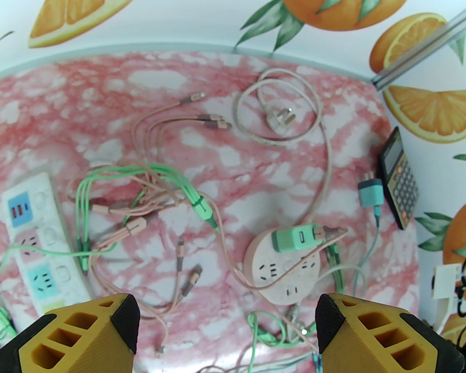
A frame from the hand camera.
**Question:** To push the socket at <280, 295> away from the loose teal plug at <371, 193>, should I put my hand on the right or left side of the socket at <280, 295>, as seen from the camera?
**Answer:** Right

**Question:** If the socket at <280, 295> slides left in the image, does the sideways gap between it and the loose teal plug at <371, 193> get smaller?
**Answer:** No

